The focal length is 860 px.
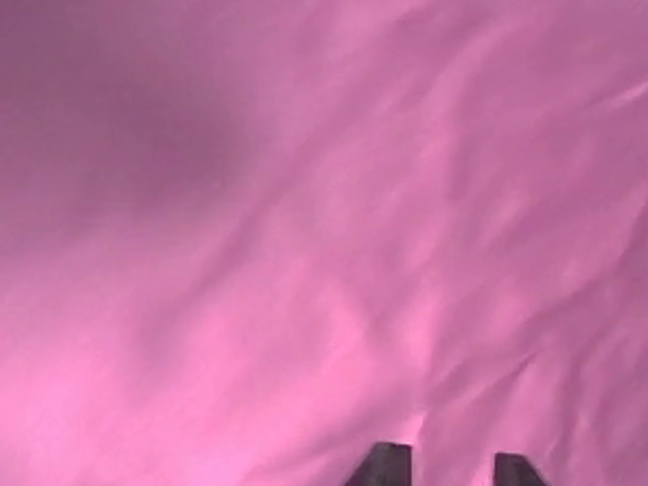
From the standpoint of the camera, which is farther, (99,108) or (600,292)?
(600,292)

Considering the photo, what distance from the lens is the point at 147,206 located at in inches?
6.53

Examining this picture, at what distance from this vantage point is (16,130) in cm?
15.0

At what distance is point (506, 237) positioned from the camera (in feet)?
0.69

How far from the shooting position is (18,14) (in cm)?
14.1

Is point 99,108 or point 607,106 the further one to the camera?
point 607,106

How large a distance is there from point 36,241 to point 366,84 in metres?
0.07

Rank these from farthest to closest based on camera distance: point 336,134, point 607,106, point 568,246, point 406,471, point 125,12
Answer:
point 568,246 > point 607,106 > point 336,134 > point 125,12 > point 406,471

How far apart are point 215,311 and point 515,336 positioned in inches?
3.53

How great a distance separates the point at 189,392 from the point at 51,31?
80mm

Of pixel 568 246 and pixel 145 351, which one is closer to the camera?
pixel 145 351

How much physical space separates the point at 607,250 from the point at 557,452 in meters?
0.08

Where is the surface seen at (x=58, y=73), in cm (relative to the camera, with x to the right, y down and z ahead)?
(-4.1, -2.6, 14.8)

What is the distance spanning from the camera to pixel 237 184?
0.17 metres

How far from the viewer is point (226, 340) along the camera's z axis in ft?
0.61

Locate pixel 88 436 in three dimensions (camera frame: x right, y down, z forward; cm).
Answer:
(-4.9, 4.1, 18.6)

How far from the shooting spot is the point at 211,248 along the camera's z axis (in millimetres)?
175

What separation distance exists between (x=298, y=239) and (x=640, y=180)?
0.318 ft

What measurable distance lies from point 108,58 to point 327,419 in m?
0.10

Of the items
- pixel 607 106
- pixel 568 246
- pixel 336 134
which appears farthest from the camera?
pixel 568 246

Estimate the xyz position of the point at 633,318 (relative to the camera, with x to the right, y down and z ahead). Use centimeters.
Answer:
(9.5, 2.3, 25.3)

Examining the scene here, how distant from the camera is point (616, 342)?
0.26 meters

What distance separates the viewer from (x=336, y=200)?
0.597 feet
